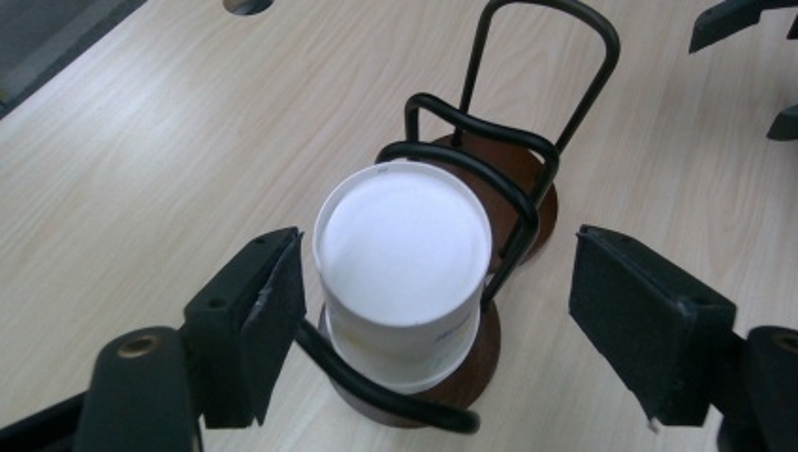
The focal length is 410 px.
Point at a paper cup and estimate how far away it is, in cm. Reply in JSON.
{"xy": [403, 226], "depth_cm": 13.2}
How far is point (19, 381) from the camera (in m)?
0.24
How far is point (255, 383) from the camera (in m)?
0.07
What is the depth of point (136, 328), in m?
0.25
